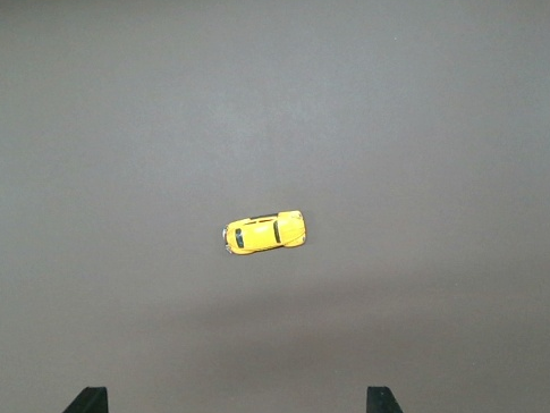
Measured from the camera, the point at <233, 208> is 60.2cm away.
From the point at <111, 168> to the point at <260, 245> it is 22.9cm.
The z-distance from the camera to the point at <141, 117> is 59.5cm.
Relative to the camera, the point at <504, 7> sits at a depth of 59.1cm.
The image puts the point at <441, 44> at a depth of 59.3cm.
